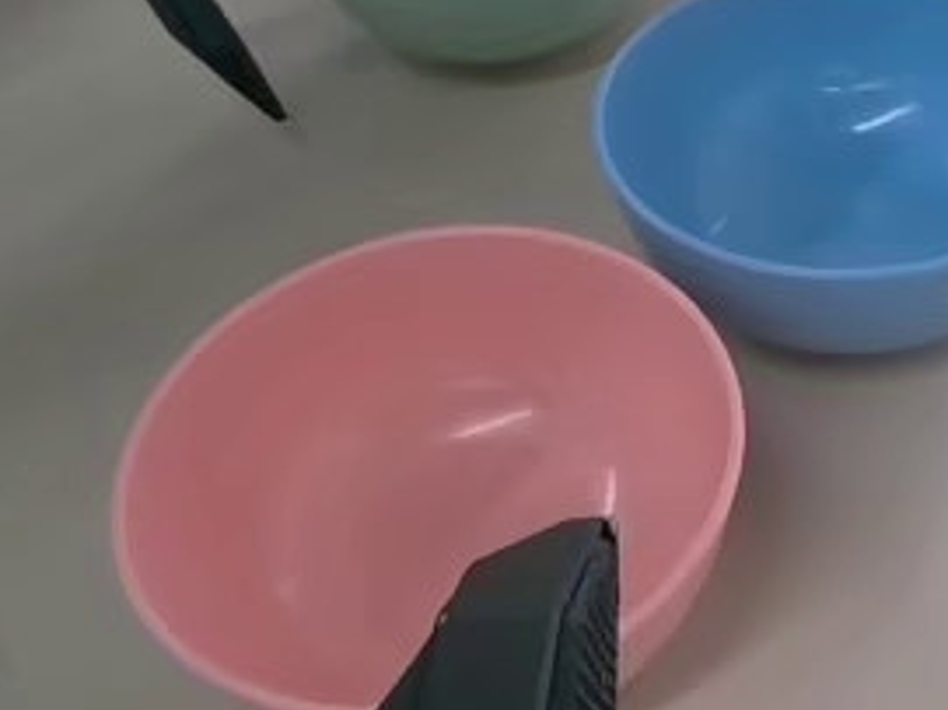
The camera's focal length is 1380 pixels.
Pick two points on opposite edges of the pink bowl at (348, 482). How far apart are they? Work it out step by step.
Physical size ≈ 12.5 cm
Edges: (114, 522), (742, 415)
Apparent size = √((742 − 114)² + (522 − 415)²) = 637 px
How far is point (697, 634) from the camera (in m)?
0.32
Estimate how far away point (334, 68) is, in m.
0.47
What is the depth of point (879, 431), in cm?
35.3
